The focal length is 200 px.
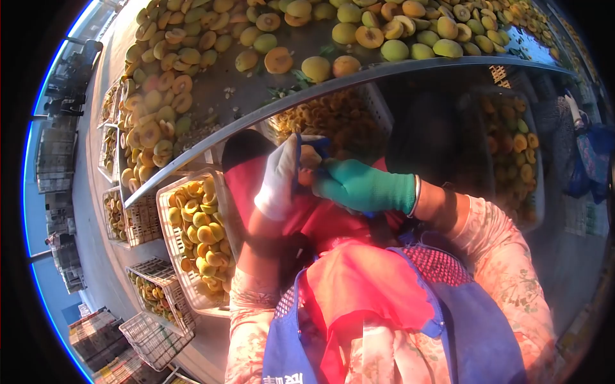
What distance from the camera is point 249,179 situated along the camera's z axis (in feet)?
1.229

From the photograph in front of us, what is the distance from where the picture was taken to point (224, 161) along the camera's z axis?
41.0cm

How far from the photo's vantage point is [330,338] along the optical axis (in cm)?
14.0

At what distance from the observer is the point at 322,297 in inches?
7.76

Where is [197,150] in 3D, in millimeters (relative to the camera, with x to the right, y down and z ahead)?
(-264, -91, 347)

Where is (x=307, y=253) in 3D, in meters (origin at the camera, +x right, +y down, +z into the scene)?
(-0.026, 0.102, 0.324)

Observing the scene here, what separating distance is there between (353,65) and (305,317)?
412 mm

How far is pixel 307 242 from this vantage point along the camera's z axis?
0.328 m

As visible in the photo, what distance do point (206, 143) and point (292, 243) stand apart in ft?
0.876

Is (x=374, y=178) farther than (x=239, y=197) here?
No

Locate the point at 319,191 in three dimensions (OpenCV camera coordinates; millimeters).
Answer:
(-5, -4, 282)

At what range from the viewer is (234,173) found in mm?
375

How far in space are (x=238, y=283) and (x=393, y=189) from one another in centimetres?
29.2

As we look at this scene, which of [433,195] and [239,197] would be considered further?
[239,197]

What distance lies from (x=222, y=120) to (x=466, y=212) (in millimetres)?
496

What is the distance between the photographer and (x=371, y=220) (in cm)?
30.9

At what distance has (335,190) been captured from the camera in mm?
267

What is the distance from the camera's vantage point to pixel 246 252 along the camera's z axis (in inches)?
11.96

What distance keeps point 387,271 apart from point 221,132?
367 millimetres

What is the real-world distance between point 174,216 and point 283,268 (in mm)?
538
